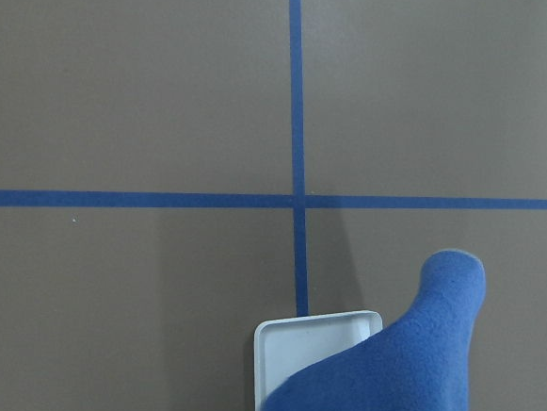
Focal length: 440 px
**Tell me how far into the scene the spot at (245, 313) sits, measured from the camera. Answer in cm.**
Close to 33.1 centimetres.

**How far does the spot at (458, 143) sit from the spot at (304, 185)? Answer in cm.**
approx 16.9 centimetres

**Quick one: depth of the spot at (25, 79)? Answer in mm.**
300 millimetres from the camera.

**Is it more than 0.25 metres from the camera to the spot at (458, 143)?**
yes

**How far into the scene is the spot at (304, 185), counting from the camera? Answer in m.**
The camera is 0.359 metres from the spot at (304, 185).

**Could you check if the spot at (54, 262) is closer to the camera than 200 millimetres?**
no

